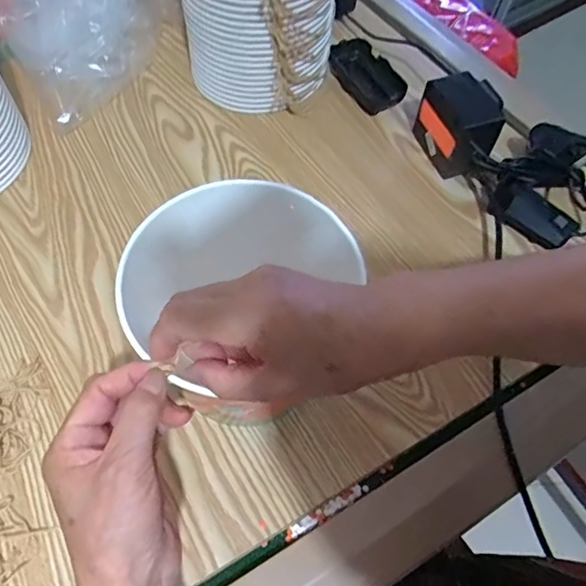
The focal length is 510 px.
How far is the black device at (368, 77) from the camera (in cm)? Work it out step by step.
Edge pixels: (334, 44), (393, 106)
Physical size ≈ 10.3 cm
Size in pixels = √((393 − 334)² + (106 − 44)²) = 86 px
Depth = focal length × physical size / size in pixels = 510 × 10.3 / 86 = 61.1 cm
